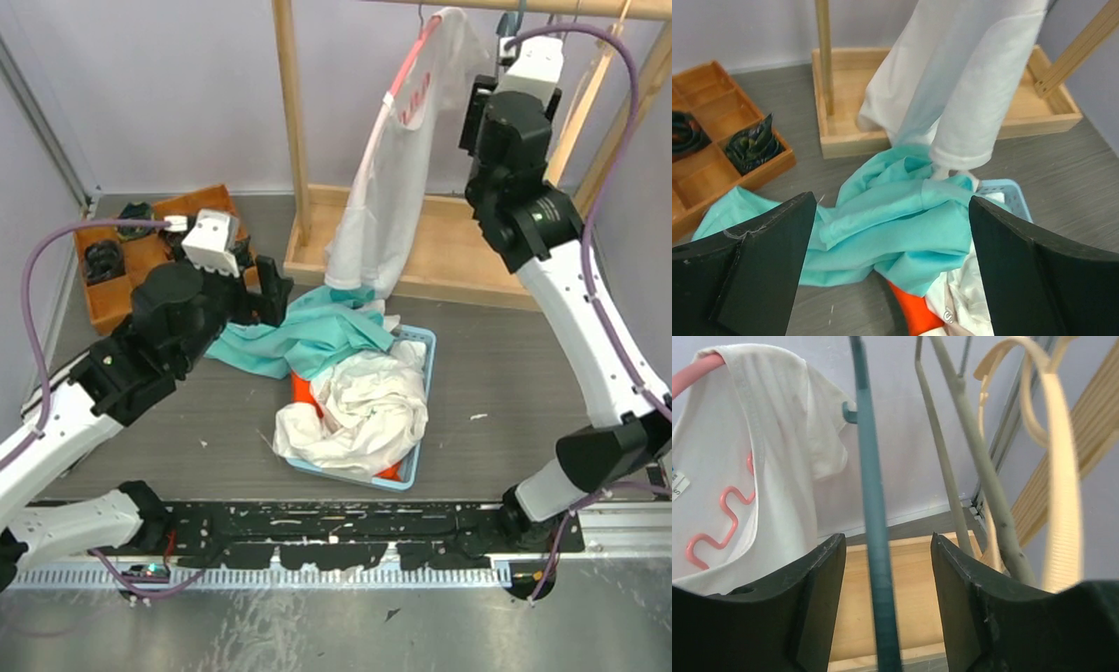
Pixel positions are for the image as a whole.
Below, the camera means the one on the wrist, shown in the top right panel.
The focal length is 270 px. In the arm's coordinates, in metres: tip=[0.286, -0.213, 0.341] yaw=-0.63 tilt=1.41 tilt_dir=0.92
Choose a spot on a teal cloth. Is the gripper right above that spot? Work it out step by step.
Teal cloth: at (881, 224)
Going straight down, the gripper lands at: (860, 283)
Offset right in the image ≈ 0.015 m
Offset up in the image ≈ 0.051 m
Image right, in the arm's axes = (cos(yaw), sin(yaw)) = (cos(-0.63), sin(-0.63)) = (0.808, -0.589)
Image up, in the arm's axes = (-sin(yaw), cos(yaw)) = (0.589, 0.808)
Move = offset right * image right + offset up * image up = 0.015 * (0.808, -0.589) + 0.051 * (0.589, 0.808) = (0.042, 0.032) m
Target = tip + move = (0.286, -0.213) + (0.042, 0.032) = (0.328, -0.181) m
Length of the move = sqrt(0.042^2 + 0.032^2) = 0.053 m
Lined up (within 0.02 m)? 0.053 >= 0.02, so no
